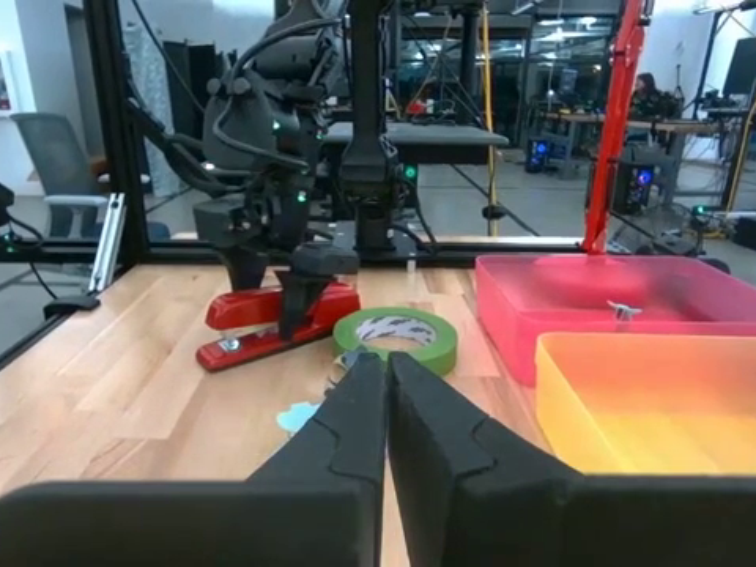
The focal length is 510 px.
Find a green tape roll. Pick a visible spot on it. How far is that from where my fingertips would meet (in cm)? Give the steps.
Where the fingertips would meet: pixel (386, 374), depth ≈ 10.9 cm
Green tape roll: pixel (416, 325), depth ≈ 52.8 cm
Ahead = object depth - fingertip depth = 52.8 - 10.9 = 41.9 cm
Right of the fingertips ≈ 7.2 cm
Down from the fingertips ≈ 2.1 cm
Total distance = sqrt(ahead^2 + right^2 + down^2) = sqrt(41.9^2 + 7.2^2 + 2.1^2) = 42.6 cm
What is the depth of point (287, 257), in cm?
48.3
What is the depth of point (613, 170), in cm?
62.1
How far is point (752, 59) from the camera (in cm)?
350.2
